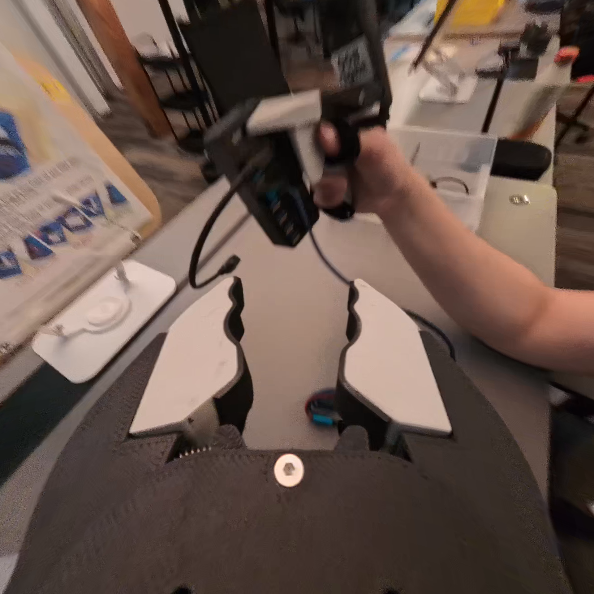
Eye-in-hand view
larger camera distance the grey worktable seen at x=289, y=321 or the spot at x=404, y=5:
the spot at x=404, y=5
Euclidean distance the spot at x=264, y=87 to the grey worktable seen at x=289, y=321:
98.8 cm
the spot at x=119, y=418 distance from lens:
6.3 cm
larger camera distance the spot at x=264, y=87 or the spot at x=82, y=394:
the spot at x=264, y=87
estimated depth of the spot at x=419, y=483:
4.8 cm
